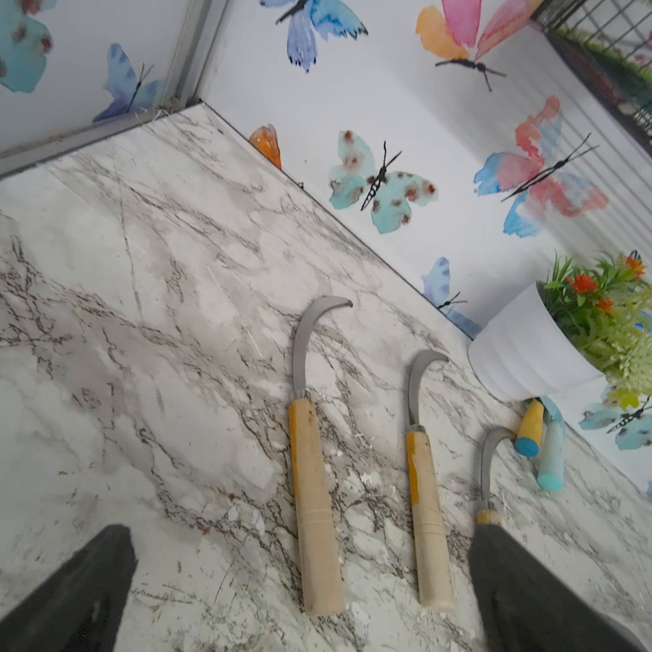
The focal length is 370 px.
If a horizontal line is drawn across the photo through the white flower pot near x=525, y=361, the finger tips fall below it.
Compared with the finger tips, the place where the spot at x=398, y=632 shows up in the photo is lower.
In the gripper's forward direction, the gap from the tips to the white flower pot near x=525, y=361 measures 11.8in.
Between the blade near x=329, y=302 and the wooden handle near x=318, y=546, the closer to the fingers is the wooden handle.
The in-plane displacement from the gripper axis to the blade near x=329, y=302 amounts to 1.4in to the right and 2.4in down.
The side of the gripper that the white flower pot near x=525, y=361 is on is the right.
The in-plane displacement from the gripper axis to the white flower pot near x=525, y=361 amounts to 10.4in to the right and 5.1in down.
